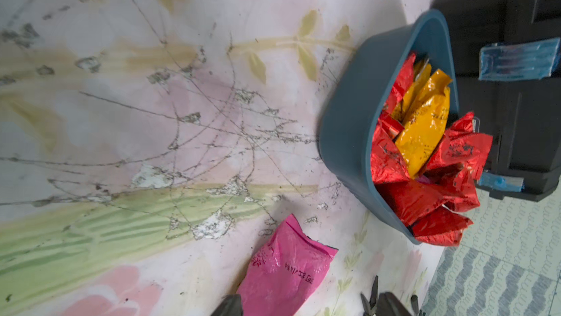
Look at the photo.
Suppose a sheet of paper hides the photo's right half. Would most of the large black toolbox @ column 531, row 87 be hidden? Format: JSON
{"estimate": "yes"}
If this photo were printed and then turned round through a full circle, which side would the large black toolbox @ column 531, row 87 be on, left or right? Format: JSON
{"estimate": "right"}
